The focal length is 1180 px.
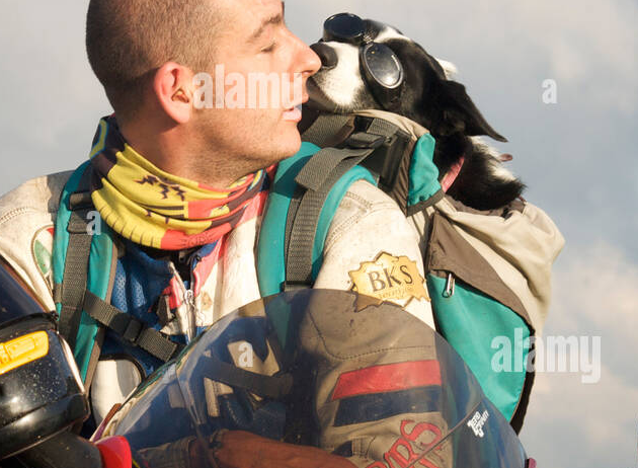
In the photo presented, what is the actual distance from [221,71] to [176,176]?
13.5 inches

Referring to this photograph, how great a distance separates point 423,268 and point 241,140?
714 mm

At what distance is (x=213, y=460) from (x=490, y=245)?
2291 mm

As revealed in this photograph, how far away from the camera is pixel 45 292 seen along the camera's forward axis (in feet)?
11.6

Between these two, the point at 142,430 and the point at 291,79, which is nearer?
the point at 142,430

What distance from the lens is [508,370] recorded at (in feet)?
12.3

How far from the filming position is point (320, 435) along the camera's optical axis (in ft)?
5.70

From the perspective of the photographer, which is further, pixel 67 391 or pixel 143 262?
pixel 143 262

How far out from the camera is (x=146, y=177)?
3.48 metres

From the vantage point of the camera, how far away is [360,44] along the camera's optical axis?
4.13m

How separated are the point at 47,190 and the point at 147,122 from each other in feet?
1.63

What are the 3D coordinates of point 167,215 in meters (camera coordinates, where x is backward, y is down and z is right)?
(-3.43, -0.05, -0.44)

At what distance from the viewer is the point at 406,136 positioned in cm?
374

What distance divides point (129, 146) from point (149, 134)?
107mm

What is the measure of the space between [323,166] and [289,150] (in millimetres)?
111

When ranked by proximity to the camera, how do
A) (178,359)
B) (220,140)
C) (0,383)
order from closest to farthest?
(0,383) < (178,359) < (220,140)

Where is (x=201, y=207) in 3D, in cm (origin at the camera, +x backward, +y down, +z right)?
(-341, -8, -34)

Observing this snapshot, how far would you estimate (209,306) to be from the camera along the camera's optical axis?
347 centimetres

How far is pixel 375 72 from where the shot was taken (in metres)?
3.98

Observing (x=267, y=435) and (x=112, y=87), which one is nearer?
(x=267, y=435)

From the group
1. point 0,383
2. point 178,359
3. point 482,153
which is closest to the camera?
point 0,383

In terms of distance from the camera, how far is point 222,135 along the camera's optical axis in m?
3.40

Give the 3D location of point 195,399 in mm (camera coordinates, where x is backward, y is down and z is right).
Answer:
(-1835, 254, -190)
